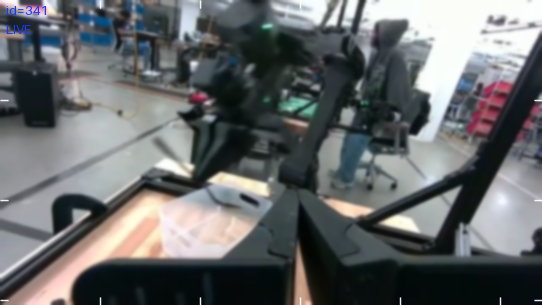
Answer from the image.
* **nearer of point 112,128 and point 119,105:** point 112,128
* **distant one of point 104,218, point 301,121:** point 301,121
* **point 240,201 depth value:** 2.1 ft
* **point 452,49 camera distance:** 14.6 ft
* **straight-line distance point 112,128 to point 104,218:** 10.4 ft
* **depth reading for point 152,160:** 9.0 ft
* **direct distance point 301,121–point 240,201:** 3.8 ft
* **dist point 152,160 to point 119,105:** 6.1 ft
